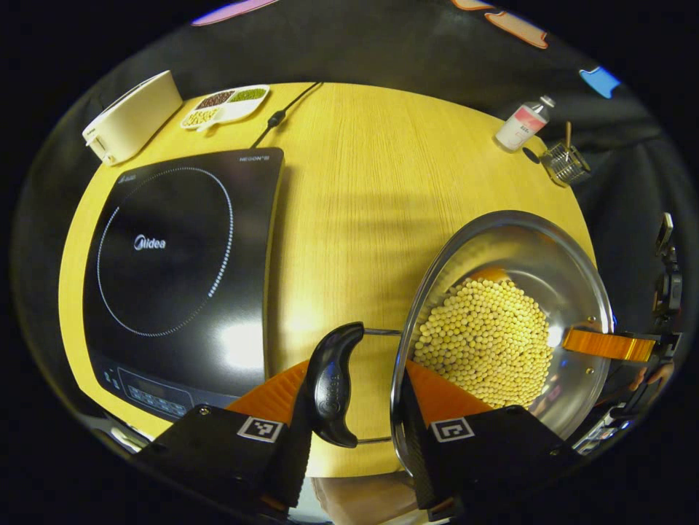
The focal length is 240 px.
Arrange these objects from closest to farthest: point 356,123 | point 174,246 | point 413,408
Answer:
point 413,408 < point 174,246 < point 356,123

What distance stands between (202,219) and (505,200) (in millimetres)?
397

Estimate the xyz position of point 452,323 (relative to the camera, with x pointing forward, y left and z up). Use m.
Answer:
(0.168, -0.082, -0.055)

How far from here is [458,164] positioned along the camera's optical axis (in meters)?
0.293

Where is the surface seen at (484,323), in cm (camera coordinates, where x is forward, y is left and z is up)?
(16.8, -11.4, -5.8)

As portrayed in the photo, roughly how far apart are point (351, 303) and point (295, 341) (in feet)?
0.228

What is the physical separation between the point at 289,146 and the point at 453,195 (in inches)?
9.13

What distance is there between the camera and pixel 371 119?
30.1 centimetres

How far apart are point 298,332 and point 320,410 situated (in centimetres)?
12.7

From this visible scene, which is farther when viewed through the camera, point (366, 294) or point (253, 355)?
point (366, 294)

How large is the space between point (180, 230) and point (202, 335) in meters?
0.114

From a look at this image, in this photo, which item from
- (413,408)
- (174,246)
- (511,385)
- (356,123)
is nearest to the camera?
(413,408)

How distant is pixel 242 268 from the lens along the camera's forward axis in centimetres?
18.3

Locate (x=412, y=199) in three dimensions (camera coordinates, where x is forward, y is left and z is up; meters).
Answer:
(0.264, -0.075, 0.087)

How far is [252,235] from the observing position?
0.191 metres

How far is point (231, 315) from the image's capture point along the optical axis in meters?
0.172

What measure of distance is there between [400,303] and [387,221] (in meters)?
0.103

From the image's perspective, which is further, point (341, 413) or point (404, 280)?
point (404, 280)

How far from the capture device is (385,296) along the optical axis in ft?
0.754

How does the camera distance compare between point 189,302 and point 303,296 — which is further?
point 303,296

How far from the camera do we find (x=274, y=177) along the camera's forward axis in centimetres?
20.6

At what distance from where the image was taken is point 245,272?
0.598 ft

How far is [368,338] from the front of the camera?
218 millimetres
